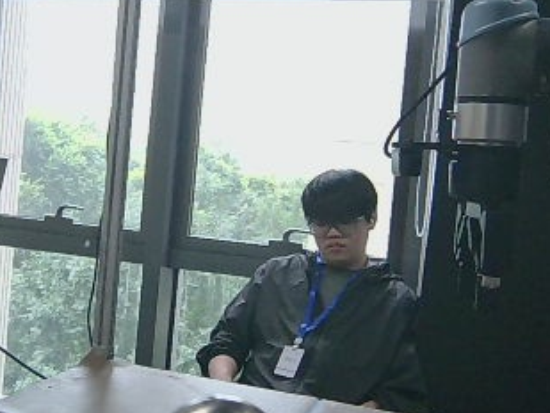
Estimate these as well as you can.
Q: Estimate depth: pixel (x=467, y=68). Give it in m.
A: 0.905 m.
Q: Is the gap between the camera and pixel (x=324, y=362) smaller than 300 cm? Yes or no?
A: Yes.
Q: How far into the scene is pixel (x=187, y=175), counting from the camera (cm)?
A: 282.3 cm.
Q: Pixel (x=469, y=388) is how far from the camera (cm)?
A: 226.8 cm.
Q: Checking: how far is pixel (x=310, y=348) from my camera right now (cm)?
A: 223.3 cm.
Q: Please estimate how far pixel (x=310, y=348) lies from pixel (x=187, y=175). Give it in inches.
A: 33.7 in.
